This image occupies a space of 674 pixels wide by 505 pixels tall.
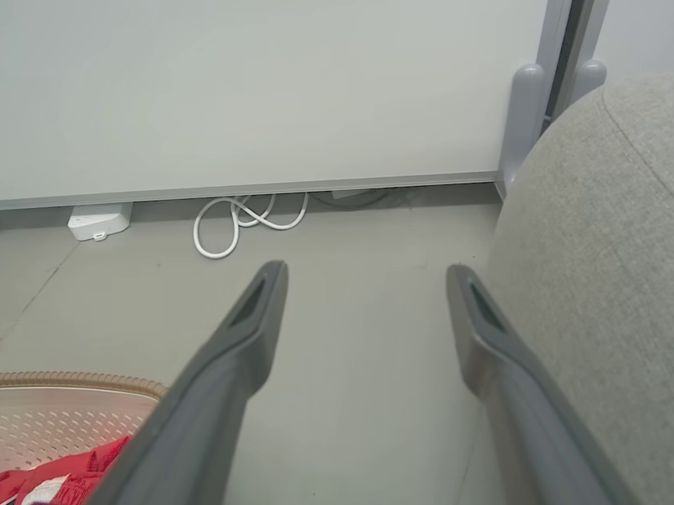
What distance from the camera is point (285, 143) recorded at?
60.3 cm

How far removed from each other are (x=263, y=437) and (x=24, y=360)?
0.369 m

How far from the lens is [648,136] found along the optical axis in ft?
0.609

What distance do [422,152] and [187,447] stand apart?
0.583 meters

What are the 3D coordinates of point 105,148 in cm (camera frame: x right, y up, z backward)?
(-34.9, 15.8, -63.0)

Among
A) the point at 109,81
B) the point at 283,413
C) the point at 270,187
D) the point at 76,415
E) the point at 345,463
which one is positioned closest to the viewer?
the point at 76,415

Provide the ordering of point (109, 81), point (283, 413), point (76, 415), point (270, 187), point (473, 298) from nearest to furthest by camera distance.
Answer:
point (473, 298), point (76, 415), point (283, 413), point (109, 81), point (270, 187)

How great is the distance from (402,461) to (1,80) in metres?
0.711

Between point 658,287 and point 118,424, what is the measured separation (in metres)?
0.426

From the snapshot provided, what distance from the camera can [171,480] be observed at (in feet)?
0.191

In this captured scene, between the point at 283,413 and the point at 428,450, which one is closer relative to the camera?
the point at 428,450

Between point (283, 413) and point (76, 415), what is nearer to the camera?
point (76, 415)

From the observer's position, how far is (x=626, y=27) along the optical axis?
449mm

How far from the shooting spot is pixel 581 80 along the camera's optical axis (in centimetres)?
49.5

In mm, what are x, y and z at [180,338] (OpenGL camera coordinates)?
(-211, -117, -560)

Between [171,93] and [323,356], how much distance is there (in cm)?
40.8

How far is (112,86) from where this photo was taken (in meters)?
0.559

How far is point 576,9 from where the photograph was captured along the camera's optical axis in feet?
1.474

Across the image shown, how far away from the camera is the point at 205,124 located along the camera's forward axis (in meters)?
0.590

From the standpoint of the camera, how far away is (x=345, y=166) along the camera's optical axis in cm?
62.3

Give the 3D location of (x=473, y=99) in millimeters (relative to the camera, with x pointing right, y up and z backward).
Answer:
(185, 209, -533)

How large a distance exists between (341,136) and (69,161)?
1.413 ft

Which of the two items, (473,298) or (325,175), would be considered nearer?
(473,298)
